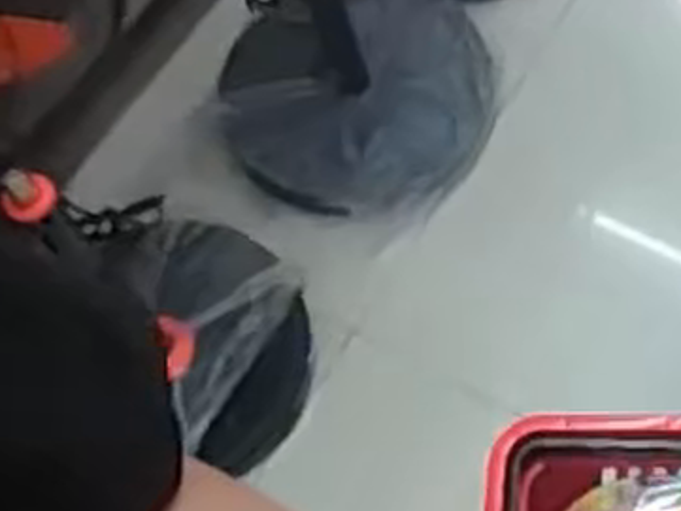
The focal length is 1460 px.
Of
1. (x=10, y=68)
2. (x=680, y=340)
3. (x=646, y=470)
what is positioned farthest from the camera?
(x=680, y=340)

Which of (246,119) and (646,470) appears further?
(246,119)

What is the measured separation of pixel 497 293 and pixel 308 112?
292 mm

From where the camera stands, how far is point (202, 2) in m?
1.65

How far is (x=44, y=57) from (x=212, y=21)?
72.3cm

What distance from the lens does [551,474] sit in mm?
818

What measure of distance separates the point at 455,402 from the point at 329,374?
144 millimetres

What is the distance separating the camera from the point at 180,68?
1676 millimetres

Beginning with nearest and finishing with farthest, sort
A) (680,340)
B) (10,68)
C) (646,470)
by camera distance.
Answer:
(646,470), (10,68), (680,340)

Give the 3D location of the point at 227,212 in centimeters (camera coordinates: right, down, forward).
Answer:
(-12.2, -5.0, 170.0)

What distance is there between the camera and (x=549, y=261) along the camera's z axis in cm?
166.5

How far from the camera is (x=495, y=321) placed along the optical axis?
164.1cm

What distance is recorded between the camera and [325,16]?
165.2cm

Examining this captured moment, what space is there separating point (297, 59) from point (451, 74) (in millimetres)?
187

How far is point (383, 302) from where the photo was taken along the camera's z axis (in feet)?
5.47

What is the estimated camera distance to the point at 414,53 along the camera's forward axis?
67.88 inches

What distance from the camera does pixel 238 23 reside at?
163.6cm

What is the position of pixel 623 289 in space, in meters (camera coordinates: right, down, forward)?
(0.318, 0.040, 1.641)

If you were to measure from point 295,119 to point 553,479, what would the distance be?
2.993 ft

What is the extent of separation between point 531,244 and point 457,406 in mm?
207

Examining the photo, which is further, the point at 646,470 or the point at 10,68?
the point at 10,68

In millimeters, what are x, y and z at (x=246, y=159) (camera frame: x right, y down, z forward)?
(-101, -108, 1678)
